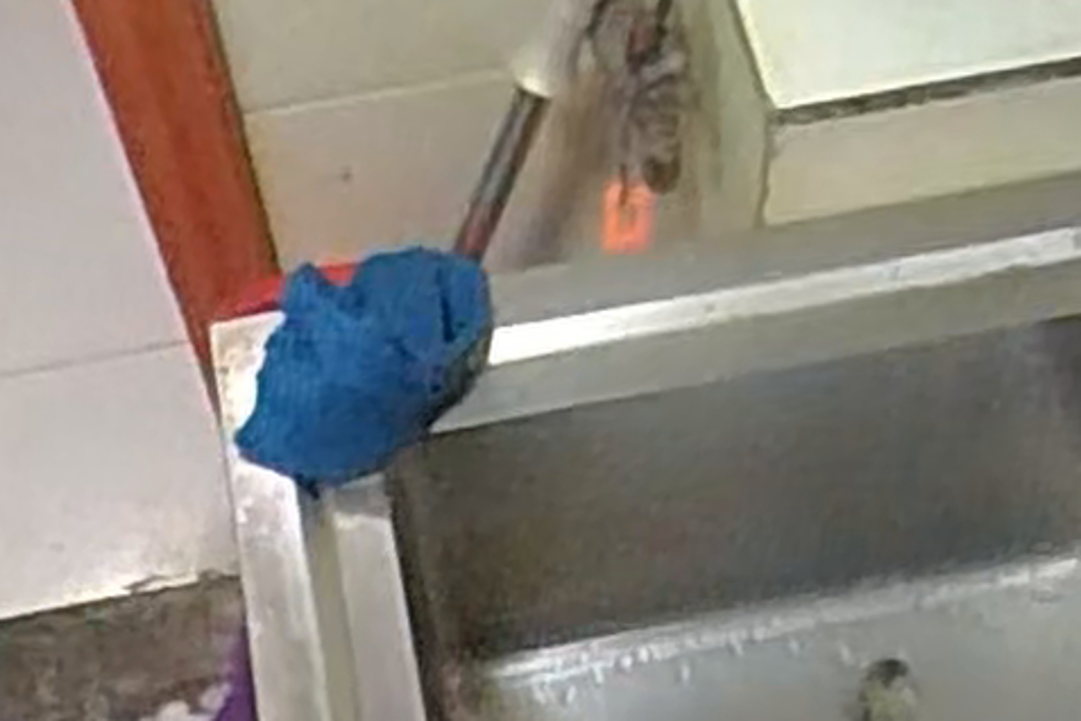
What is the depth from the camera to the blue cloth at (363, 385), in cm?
76.0
